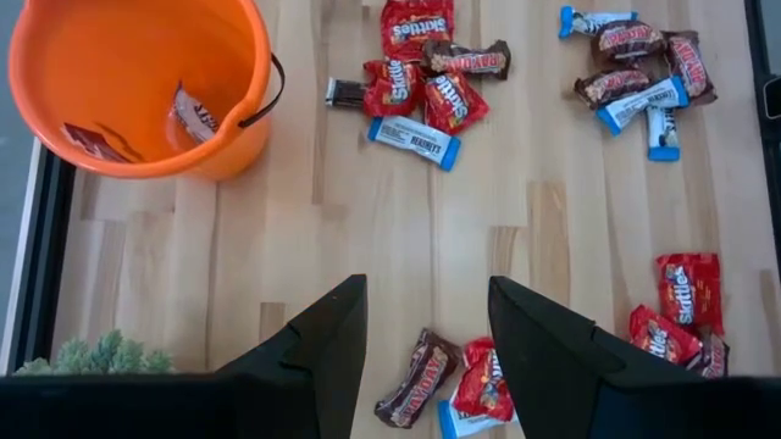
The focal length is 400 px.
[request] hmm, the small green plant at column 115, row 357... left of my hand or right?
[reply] left
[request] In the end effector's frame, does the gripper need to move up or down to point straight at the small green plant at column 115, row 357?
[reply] down
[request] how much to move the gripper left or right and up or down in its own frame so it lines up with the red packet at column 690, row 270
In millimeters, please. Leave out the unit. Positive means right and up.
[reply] [292, -126]
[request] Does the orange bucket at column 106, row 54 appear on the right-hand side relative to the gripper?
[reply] no
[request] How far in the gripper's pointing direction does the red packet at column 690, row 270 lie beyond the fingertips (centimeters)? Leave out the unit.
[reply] 26.4
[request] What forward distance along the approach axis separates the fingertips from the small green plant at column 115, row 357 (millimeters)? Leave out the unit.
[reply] 139
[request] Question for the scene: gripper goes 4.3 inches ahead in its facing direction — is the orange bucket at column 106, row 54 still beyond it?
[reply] yes
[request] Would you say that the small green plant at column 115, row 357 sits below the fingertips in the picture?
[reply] yes
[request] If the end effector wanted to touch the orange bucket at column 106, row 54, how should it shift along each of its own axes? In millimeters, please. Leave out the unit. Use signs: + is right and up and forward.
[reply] [-241, 76, 243]
